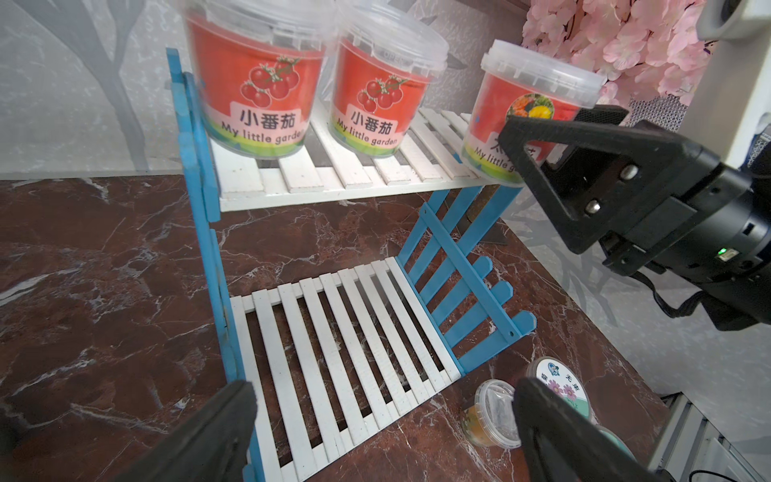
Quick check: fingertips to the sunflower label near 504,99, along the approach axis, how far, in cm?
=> roughly 11.3 centimetres
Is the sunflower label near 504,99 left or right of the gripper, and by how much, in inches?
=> right by 2.8 inches
